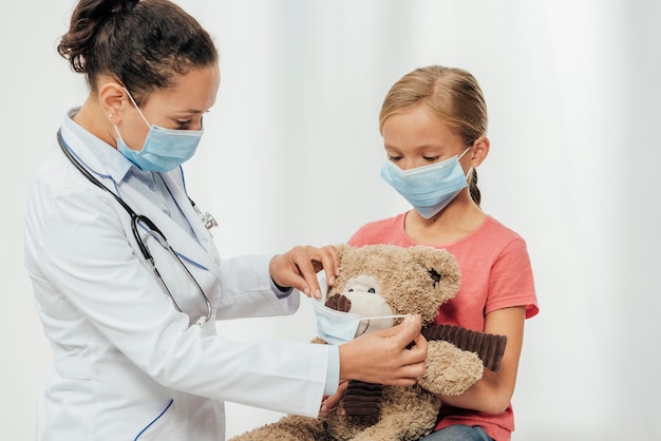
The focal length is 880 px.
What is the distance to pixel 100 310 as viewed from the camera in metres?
1.65

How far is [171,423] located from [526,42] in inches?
71.7

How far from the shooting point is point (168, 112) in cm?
175

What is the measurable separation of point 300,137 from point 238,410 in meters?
0.97

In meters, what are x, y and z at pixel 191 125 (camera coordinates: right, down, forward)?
(-0.29, -0.20, 1.82)

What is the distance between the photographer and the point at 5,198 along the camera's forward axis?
3223 mm

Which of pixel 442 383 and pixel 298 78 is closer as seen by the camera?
pixel 442 383

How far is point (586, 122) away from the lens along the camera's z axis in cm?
293

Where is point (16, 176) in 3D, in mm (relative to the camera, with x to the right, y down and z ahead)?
(-1146, -160, 3209)

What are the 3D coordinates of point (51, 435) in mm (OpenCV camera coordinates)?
(-559, 430, 1759)

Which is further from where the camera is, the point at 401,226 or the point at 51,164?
the point at 401,226

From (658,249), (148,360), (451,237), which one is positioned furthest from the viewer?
(658,249)

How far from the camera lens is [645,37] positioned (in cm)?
289

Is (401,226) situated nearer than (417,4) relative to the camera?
Yes

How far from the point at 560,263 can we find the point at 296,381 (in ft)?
4.97

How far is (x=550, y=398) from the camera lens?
9.41ft

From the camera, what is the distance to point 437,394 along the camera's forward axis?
171cm

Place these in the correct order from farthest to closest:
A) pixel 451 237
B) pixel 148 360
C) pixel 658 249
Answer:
pixel 658 249 > pixel 451 237 > pixel 148 360

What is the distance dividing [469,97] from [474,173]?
0.77 ft

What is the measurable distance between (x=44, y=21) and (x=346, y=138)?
1.21 meters

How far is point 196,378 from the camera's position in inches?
64.2

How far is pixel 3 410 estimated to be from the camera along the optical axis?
302 centimetres

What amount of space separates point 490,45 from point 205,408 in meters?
1.66
